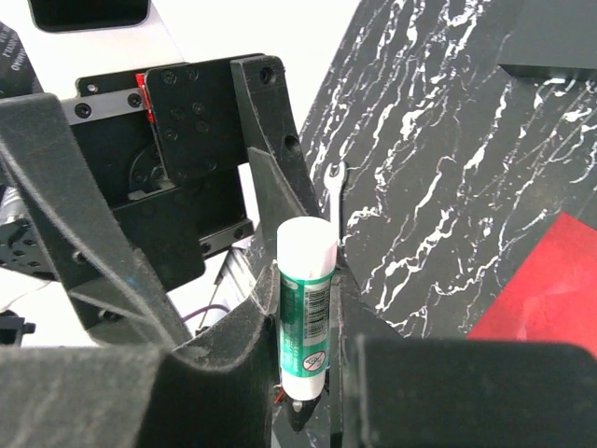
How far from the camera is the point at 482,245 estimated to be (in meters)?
0.397

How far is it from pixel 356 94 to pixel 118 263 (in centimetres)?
55.8

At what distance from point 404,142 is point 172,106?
0.401m

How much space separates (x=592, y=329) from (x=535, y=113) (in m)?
0.210

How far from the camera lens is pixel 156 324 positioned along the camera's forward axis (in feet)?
0.469

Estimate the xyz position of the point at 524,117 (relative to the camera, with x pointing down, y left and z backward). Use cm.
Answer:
(-10.8, -22.9, -39.0)

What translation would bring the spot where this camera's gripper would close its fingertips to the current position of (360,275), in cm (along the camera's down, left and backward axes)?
(5.0, -7.8, -38.3)

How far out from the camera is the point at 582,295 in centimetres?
30.8

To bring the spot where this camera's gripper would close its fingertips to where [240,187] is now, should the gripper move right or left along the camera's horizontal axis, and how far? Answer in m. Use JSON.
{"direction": "left", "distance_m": 0.036}

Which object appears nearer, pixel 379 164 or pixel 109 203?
pixel 109 203

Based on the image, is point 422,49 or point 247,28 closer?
point 422,49

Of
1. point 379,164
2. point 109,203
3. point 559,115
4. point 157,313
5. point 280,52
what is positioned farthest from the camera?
point 280,52

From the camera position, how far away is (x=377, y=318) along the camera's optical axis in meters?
0.093

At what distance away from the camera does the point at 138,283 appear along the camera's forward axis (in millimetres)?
144

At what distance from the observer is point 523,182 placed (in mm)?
376

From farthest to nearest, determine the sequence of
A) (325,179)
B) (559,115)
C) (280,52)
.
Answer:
(280,52) > (325,179) > (559,115)

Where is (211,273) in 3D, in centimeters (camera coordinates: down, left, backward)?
(10.4, 18.3, -87.5)

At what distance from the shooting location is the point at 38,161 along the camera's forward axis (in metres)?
0.141

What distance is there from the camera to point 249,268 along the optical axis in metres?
0.797

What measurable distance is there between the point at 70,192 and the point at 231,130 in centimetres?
7.7

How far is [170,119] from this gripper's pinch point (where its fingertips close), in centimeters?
9.1

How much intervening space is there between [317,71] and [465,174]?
1.365 feet

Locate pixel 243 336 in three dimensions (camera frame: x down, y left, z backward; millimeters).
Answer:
(23, 11, -84)

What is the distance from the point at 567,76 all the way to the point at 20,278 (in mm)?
482

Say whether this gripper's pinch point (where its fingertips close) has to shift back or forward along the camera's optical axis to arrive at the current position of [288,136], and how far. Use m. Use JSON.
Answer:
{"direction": "forward", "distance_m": 0.039}

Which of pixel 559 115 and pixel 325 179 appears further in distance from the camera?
pixel 325 179

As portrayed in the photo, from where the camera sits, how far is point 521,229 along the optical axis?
0.366 m
